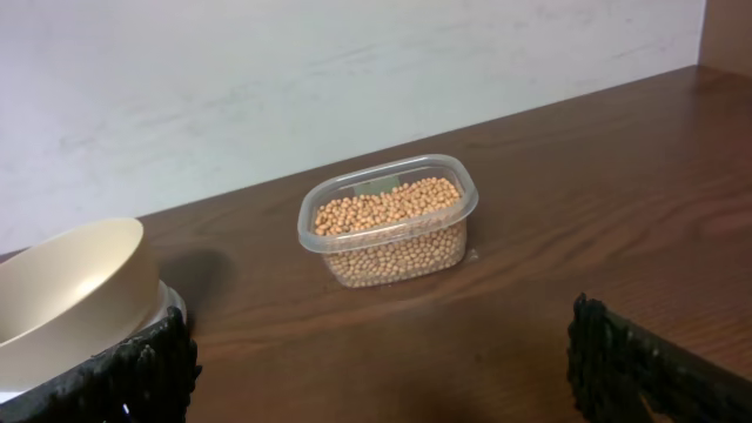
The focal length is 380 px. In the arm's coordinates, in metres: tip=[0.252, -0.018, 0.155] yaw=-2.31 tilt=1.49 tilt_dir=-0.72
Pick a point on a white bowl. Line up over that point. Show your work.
White bowl: pixel (79, 282)
Spot straight below the gripper: below the image
Gap right in the image: about -0.335 m
Gap up in the image: about 0.231 m
Image right, in the arm's axes = (cos(yaw), sin(yaw)) = (cos(-2.31), sin(-2.31)) = (-0.674, -0.739)
Image up, in the arm's axes = (-sin(yaw), cos(yaw)) = (0.739, -0.674)
Move = gap right * image right + gap up * image up = -0.335 * (-0.674, -0.739) + 0.231 * (0.739, -0.674) = (0.396, 0.092) m
Goal = tip + move = (0.252, -0.018) + (0.396, 0.092) = (0.648, 0.074) m
Distance to move = sqrt(0.396^2 + 0.092^2) = 0.407 m
Already lined up (within 0.02 m)? 0.407 >= 0.02, so no
